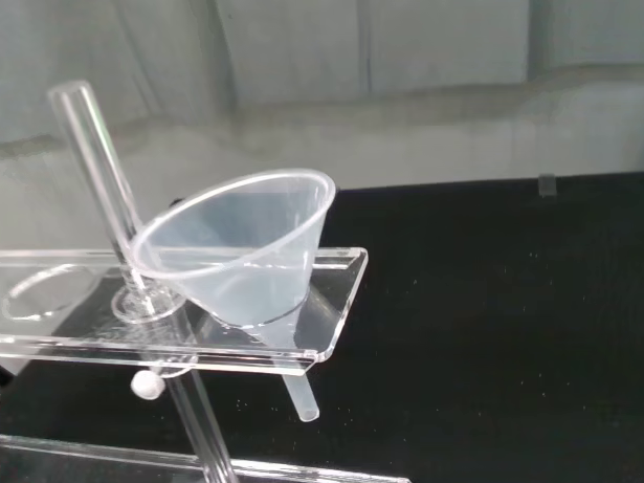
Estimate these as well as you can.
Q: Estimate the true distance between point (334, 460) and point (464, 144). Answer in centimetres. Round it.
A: 82 cm
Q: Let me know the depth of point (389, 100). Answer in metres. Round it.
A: 1.11 m
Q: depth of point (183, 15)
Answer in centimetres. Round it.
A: 102 cm
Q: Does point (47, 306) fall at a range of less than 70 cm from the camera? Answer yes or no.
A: yes
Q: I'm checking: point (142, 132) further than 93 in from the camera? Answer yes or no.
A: no
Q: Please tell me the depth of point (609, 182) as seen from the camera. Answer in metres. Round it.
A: 0.66 m
